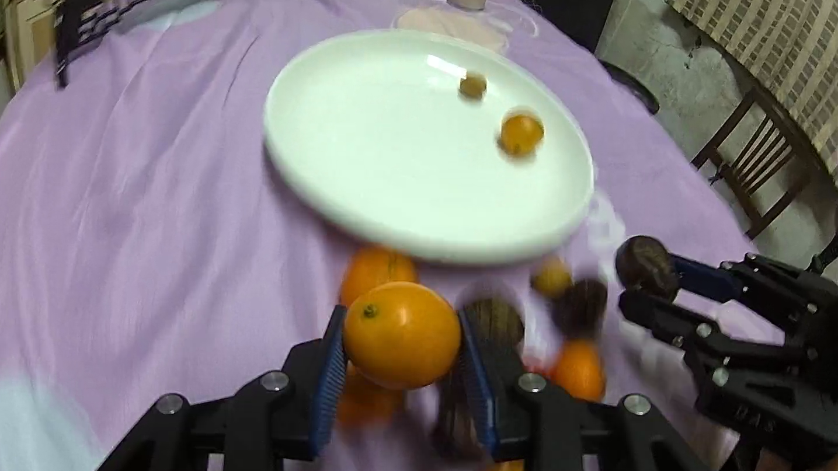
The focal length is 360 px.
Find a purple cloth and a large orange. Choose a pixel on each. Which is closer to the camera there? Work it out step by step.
Purple cloth: pixel (127, 254), depth ≈ 17.4 cm
Large orange: pixel (400, 330), depth ≈ 9.7 cm
Comparison: 9.7 < 17.4
Closer to the camera: large orange
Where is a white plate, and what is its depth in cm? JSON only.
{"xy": [371, 127], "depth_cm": 27.2}
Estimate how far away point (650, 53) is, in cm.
118.8
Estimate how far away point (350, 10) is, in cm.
43.0
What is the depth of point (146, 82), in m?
0.275
